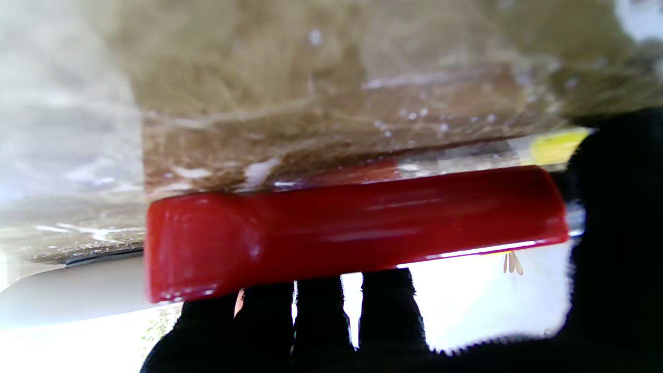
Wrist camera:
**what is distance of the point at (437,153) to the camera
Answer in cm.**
7.3 centimetres

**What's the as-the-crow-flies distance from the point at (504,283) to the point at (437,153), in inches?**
34.8 inches

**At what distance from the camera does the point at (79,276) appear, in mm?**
171 millimetres

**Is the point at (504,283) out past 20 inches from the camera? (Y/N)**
Y

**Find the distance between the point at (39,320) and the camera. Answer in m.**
0.151 metres

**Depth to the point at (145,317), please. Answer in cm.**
53.9 centimetres

